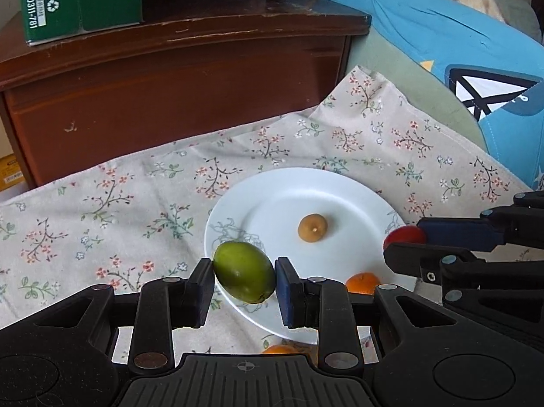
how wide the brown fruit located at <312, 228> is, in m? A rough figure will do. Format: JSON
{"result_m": 0.03}
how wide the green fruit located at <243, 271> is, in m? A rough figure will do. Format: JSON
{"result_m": 0.03}
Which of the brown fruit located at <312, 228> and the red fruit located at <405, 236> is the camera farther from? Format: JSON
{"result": "brown fruit"}
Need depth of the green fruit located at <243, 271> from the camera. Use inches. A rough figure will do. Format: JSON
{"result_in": 6}
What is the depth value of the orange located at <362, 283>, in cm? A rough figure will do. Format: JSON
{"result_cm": 25}
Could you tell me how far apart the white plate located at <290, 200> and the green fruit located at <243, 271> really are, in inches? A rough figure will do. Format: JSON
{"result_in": 8}
